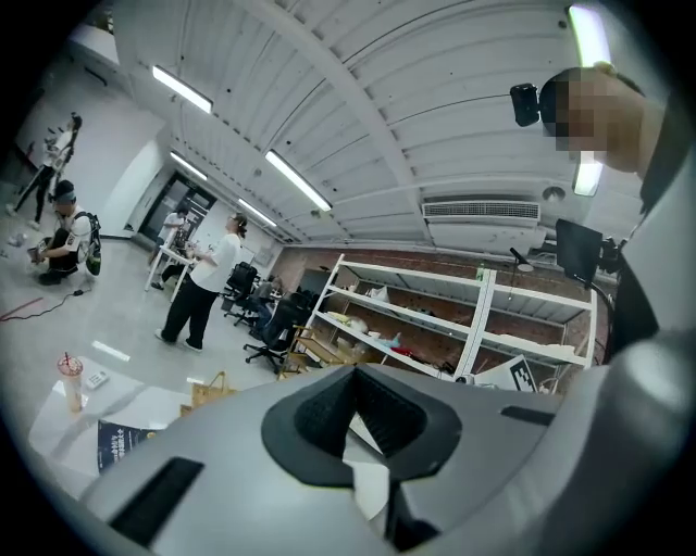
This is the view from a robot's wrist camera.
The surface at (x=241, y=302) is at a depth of 3.11 m.
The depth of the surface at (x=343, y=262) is 2.56 m.
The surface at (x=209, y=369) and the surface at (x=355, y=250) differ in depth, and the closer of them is the surface at (x=209, y=369).
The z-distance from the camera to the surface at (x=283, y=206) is 3.96 m.
